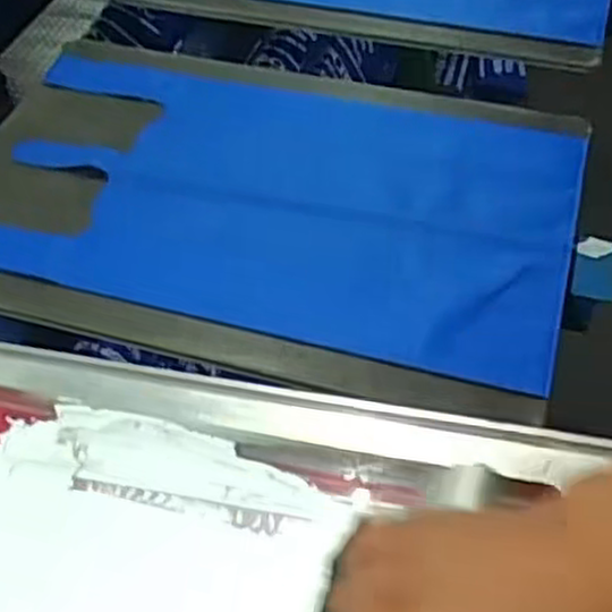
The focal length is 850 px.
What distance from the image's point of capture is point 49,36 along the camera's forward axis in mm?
2176

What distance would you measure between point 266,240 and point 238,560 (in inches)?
12.63

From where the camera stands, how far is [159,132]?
878 millimetres

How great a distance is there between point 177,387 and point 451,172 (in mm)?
387

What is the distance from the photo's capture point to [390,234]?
773mm

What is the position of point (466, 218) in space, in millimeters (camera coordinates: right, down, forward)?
(150, -82, 801)

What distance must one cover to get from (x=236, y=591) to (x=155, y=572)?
55 millimetres

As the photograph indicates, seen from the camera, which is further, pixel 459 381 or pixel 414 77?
pixel 414 77

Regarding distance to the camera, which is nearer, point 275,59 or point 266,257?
point 266,257

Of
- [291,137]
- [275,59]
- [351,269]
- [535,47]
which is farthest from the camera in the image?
[275,59]

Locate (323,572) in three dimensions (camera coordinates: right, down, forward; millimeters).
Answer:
(10, 156, 499)

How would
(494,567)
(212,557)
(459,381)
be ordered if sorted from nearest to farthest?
(494,567)
(212,557)
(459,381)

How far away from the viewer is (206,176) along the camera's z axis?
2.714 feet

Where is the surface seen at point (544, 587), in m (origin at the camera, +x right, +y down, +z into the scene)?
(0.094, 0.111, 0.337)

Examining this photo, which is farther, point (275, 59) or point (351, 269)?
point (275, 59)

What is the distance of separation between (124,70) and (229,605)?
617 mm

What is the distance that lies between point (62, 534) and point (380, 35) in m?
0.715

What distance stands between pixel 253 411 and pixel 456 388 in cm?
19.0

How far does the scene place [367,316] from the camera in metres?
0.713

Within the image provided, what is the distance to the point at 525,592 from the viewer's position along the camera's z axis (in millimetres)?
338

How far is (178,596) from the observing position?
0.519m

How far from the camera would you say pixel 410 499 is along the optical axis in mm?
539

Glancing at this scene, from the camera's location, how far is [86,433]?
1.963 ft
